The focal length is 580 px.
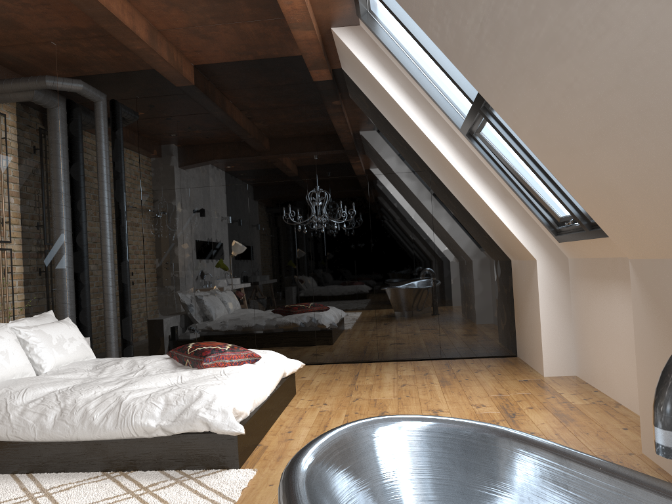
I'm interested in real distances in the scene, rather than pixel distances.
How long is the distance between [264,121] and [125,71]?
170 centimetres

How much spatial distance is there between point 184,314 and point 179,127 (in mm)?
2072

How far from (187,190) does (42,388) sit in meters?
3.28

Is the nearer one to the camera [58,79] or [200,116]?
[58,79]

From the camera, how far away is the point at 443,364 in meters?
5.83

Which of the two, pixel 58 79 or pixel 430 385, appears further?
pixel 58 79

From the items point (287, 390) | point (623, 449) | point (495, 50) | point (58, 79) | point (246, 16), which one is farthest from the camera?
point (58, 79)

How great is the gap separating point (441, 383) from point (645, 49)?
12.1 feet

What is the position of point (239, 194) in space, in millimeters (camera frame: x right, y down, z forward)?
(-1064, -631, 6397)

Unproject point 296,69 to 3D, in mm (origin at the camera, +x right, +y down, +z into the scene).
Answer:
(-426, -1988, 6355)

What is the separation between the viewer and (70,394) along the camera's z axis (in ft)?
11.1

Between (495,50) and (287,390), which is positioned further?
(287,390)

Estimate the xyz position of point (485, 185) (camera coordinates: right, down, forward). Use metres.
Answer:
(1.30, -0.58, 5.06)

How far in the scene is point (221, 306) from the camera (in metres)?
6.40

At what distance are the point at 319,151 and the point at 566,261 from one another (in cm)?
278

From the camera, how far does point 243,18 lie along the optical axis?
5334mm

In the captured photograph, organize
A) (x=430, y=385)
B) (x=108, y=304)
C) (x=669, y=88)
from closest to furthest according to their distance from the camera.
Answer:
(x=669, y=88), (x=430, y=385), (x=108, y=304)

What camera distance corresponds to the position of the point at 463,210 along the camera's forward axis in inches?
242

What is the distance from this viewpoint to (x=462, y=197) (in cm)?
582

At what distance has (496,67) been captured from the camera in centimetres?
266

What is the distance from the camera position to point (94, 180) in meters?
6.57

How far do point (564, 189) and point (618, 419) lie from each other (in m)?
1.50

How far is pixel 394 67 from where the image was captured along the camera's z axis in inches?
203
